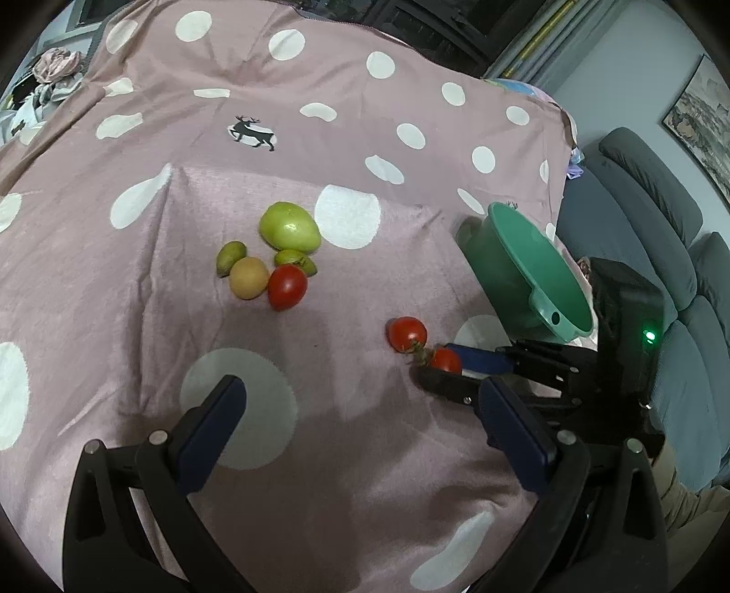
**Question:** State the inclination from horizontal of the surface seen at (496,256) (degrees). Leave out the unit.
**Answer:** 78

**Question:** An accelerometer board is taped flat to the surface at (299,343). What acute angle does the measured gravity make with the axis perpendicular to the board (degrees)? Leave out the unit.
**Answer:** 0

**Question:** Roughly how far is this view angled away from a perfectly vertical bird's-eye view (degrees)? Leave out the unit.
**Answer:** 45

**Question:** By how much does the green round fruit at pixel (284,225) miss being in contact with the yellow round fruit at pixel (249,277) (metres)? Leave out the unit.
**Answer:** 0.028

